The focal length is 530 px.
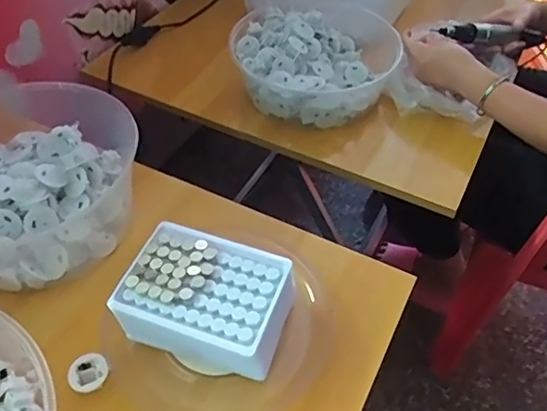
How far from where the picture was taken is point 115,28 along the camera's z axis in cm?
86.5

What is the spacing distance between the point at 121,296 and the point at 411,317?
34.77 inches

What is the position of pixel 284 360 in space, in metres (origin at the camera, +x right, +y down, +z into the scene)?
(0.010, 0.136, 0.461)

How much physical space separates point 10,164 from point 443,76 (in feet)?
1.883

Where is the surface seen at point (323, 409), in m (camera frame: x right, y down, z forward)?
(0.042, 0.170, 0.439)

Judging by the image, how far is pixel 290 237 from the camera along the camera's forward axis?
54.3 centimetres

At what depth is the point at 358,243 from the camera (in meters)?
1.272

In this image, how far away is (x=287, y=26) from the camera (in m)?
0.766

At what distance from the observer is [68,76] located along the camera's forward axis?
0.799 m

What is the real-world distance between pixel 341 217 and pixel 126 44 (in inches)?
27.31

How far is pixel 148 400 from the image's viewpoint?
0.427m

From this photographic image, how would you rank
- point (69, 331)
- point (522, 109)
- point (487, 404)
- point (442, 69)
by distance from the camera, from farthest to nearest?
1. point (487, 404)
2. point (442, 69)
3. point (522, 109)
4. point (69, 331)

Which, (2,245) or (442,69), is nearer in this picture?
(2,245)

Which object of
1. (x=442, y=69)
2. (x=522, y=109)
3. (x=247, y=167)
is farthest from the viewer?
(x=247, y=167)

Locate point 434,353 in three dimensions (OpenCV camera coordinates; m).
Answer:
(0.364, 0.334, 1.189)

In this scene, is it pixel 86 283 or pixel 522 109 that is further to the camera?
pixel 522 109

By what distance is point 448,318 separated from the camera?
1.145m

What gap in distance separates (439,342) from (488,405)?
186 millimetres

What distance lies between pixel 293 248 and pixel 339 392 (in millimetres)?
146

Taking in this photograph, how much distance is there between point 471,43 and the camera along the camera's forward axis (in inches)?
32.30

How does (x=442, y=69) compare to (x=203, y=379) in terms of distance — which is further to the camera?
(x=442, y=69)

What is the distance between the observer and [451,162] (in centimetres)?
81.5
